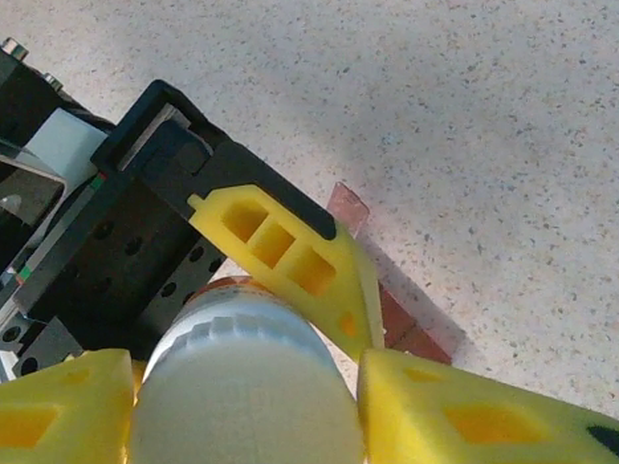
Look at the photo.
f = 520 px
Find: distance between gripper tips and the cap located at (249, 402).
9 mm
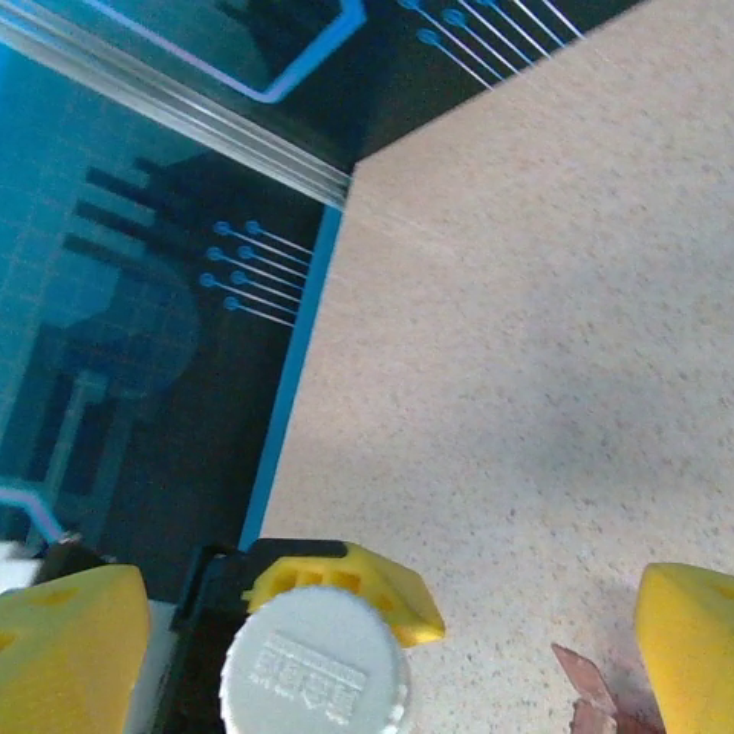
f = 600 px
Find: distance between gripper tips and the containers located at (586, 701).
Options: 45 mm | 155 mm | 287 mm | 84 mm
287 mm
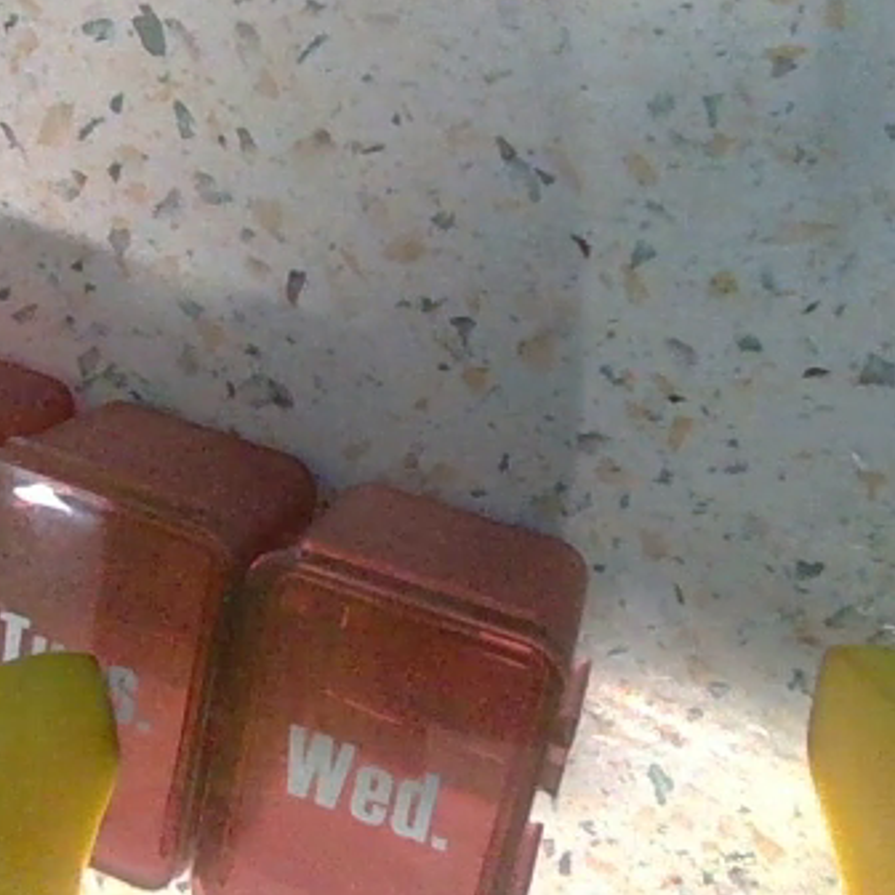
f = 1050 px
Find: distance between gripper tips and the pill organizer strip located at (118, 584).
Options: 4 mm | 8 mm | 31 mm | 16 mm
31 mm
